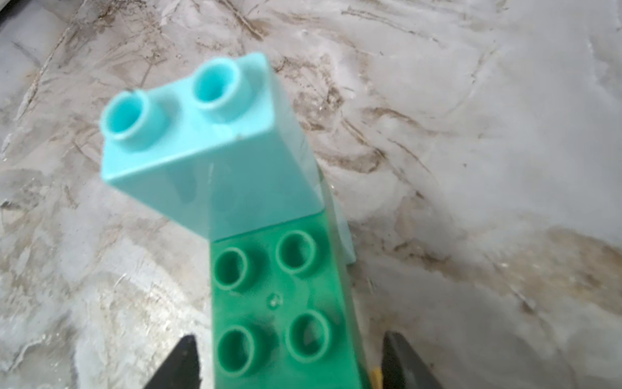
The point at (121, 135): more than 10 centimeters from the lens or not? no
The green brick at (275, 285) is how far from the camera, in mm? 82 millimeters
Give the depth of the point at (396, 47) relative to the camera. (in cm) 16.8 centimeters
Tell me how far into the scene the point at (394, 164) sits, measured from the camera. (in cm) 14.9 centimeters
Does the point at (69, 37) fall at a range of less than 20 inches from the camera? yes
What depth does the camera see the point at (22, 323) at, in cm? 16.7 centimeters
